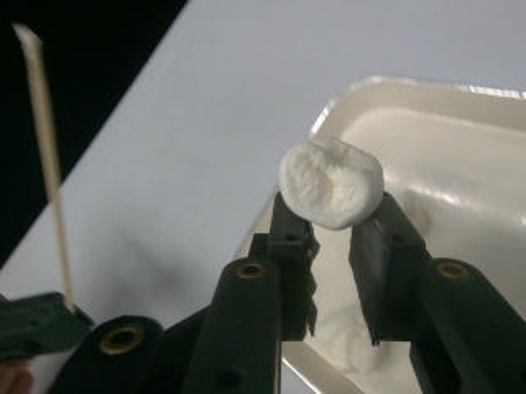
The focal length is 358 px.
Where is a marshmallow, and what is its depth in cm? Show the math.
Pixel: (329, 193)
Endpoints: (312, 223), (347, 145)
Apparent size = √((347 - 312)² + (223 - 145)²) = 85 px
True size ≈ 2.2 cm
Depth = focal length · true size / apparent size = 358 · 2.2 / 85 = 9.3 cm
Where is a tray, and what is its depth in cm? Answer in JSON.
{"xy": [475, 102], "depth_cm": 16.6}
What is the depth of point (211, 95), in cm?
32.1
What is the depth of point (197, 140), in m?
0.30
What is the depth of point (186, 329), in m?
0.07
